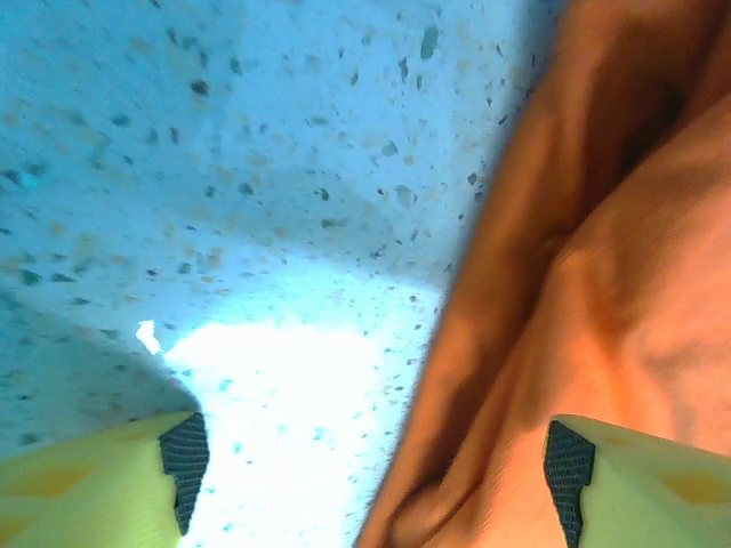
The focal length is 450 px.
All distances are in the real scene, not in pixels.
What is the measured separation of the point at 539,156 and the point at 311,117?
5.1cm

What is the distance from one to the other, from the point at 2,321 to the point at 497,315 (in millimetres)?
99

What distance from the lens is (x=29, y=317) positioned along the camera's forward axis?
0.072m

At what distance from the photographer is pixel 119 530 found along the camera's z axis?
6.7 cm

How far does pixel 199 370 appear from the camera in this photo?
89 millimetres

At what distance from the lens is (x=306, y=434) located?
108mm

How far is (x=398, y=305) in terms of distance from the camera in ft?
0.337

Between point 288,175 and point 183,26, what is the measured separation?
2.7 cm

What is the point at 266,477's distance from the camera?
108mm

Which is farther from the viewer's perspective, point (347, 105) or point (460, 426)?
point (460, 426)

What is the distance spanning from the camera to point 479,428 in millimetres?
112

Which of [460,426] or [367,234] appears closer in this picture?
[367,234]

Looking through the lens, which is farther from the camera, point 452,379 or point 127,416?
point 452,379

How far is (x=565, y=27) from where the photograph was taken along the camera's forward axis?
90mm

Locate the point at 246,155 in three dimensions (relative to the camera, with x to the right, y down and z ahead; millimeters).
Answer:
(-20, -20, 76)

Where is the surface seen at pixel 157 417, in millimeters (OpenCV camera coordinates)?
(-41, 28, 87)

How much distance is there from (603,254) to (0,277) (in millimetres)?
111

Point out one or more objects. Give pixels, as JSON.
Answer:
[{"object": "t-shirt", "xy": [617, 287]}]
